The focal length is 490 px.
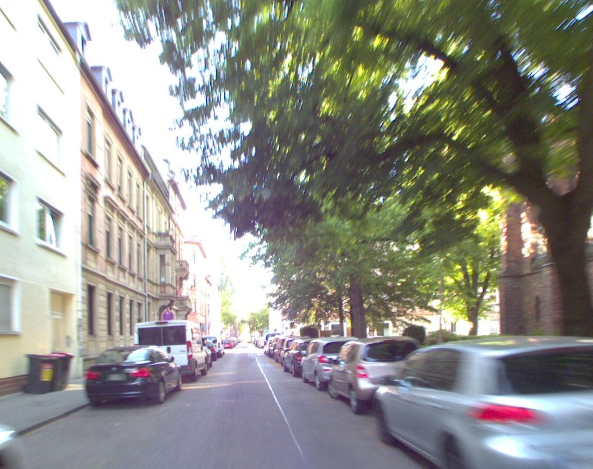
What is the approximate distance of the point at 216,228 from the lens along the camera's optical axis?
655 inches

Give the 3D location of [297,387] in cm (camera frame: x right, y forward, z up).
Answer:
(-1, 1402, -443)

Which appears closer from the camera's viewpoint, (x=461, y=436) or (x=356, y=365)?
(x=461, y=436)

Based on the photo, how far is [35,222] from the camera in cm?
1424

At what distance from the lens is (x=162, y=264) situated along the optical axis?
115 feet

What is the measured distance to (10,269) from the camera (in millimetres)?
12327

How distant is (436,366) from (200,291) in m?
64.8

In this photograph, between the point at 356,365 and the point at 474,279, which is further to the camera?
the point at 474,279

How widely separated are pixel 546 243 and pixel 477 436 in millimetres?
8557

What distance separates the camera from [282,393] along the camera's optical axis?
41.7 ft

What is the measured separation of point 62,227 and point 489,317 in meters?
45.2

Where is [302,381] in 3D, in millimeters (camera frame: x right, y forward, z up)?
(158, 15994, -4837)

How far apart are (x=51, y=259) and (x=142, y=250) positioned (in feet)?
49.4

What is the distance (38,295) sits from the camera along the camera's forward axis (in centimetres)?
1392

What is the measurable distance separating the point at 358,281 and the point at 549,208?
17.2 metres

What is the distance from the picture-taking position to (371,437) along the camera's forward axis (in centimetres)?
713

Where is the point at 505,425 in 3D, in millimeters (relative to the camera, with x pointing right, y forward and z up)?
(1701, 4043, -1553)

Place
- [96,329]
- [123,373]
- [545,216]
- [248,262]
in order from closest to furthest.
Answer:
[123,373] < [545,216] < [96,329] < [248,262]

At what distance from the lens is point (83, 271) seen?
18.2 m

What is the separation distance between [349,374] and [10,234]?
9.63m

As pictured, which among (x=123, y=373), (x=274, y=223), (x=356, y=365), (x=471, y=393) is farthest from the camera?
(x=274, y=223)

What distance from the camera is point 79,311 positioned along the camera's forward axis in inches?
680

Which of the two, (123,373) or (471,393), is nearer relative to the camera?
(471,393)
